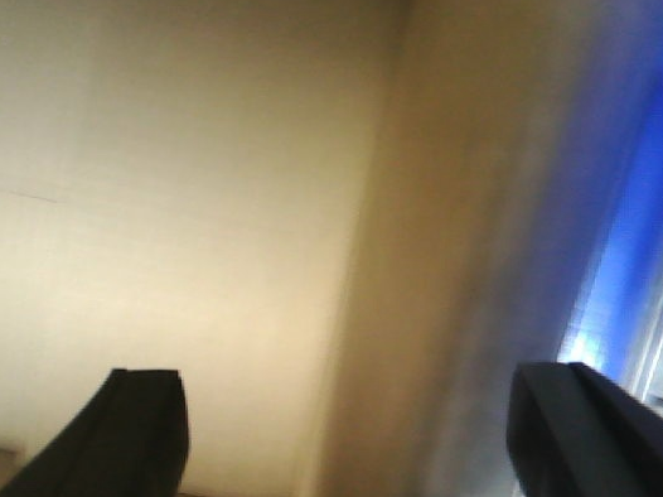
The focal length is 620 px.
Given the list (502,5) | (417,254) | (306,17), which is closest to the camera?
(502,5)

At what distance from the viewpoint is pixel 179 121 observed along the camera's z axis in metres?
0.313

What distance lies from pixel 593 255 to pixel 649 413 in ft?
0.176

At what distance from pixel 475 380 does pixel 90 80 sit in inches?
10.09

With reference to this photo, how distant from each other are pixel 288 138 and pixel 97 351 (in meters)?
0.148

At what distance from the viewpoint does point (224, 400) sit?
33.3 centimetres

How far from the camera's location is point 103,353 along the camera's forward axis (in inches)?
12.96

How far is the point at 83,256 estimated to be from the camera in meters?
0.324

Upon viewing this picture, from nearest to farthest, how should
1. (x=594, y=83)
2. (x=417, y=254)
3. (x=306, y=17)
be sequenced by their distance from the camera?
(x=594, y=83)
(x=417, y=254)
(x=306, y=17)

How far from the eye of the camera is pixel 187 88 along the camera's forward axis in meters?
0.312

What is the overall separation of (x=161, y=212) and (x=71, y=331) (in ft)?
0.258

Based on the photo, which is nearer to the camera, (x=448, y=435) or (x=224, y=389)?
(x=448, y=435)

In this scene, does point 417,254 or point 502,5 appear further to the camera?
point 417,254

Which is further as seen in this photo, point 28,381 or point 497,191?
point 28,381

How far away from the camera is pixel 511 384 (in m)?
0.126

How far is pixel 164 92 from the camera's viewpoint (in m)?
0.312

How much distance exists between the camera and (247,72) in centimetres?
31.1

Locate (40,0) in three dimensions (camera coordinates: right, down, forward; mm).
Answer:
(-142, -121, 310)

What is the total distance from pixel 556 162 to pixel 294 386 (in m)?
0.235

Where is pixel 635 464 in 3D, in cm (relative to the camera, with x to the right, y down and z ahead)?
(4.3, 3.1, 9.0)

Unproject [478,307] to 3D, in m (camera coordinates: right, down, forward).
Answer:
(0.032, 0.013, 0.137)

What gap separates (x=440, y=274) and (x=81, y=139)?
232 millimetres

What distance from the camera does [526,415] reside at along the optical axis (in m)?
0.110
